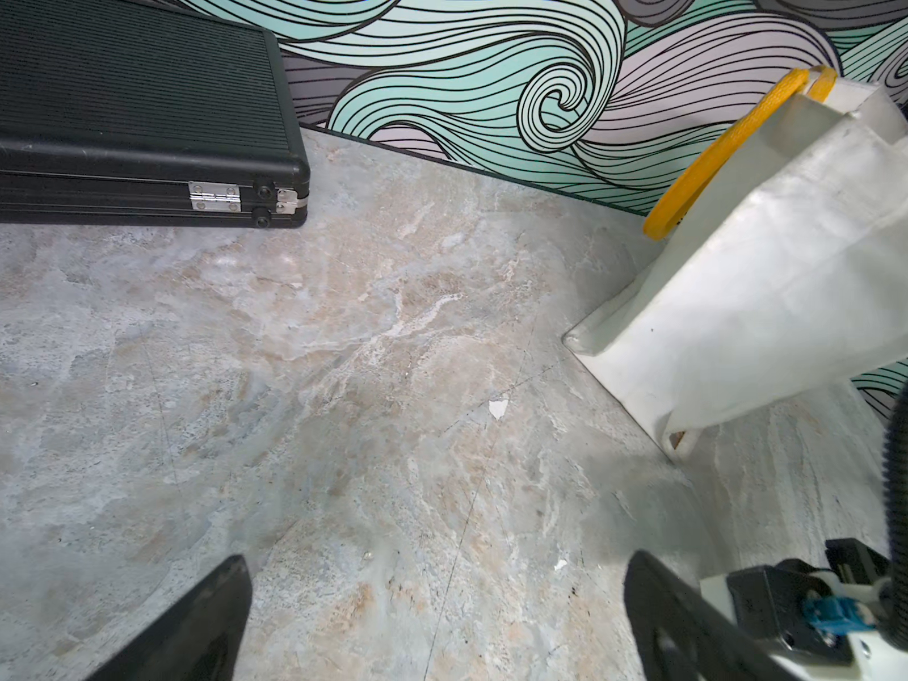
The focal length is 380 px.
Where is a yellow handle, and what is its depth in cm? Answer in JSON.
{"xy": [689, 185], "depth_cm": 30.9}
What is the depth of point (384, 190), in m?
0.41
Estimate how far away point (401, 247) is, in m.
0.37
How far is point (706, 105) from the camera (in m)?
0.51
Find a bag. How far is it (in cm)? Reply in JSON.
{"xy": [822, 265], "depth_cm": 24.8}
